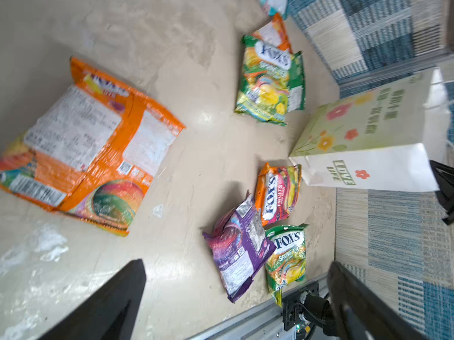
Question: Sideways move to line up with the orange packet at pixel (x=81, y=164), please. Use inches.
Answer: left by 5.7 inches

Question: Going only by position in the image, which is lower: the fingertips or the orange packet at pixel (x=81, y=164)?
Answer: the fingertips

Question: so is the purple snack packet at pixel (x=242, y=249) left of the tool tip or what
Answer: nope

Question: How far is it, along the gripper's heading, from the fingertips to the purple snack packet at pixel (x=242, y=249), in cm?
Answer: 16.8 centimeters

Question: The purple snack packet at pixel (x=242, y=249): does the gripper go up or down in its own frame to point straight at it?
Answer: down

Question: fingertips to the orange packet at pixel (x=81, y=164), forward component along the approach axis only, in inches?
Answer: 3.8 inches

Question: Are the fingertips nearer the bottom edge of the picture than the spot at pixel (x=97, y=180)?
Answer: yep

